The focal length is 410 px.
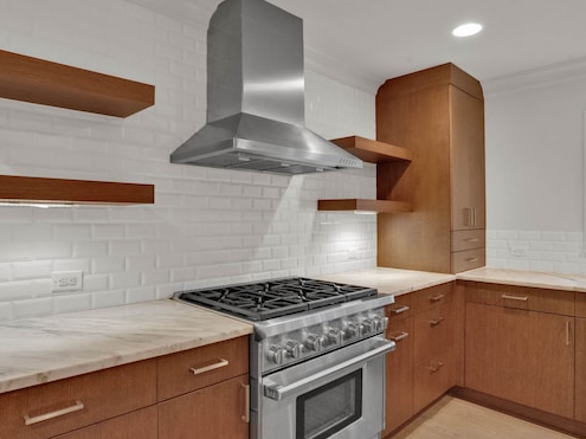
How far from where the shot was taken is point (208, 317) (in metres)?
1.81

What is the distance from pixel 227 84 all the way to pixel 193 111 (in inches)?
10.2

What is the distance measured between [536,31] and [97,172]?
2.84 meters

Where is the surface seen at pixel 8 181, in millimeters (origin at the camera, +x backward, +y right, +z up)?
(-1324, -972, 130)

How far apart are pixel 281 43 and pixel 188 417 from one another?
6.47 feet

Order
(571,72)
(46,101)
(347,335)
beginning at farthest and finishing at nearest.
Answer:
(571,72), (347,335), (46,101)

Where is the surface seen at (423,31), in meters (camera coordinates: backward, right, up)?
(-2.73, 0.83, 1.22)

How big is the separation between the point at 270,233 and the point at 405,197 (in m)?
1.40

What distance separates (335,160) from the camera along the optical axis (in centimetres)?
234

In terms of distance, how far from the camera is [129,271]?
203 centimetres

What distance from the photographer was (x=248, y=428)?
5.70 feet

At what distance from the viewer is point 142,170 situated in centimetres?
208

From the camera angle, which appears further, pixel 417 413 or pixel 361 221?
pixel 361 221

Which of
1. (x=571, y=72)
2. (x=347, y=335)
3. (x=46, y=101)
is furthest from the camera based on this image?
(x=571, y=72)

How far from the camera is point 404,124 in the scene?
11.8ft

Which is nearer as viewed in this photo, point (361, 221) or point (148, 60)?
point (148, 60)

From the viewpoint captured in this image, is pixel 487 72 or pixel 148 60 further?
pixel 487 72

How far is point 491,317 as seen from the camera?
124 inches

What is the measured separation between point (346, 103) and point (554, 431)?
2.76 metres

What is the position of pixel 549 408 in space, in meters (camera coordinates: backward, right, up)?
(-2.90, 1.72, -1.27)

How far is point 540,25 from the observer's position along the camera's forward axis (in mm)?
2710

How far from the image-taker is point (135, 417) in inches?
53.4

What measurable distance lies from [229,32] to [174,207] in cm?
101
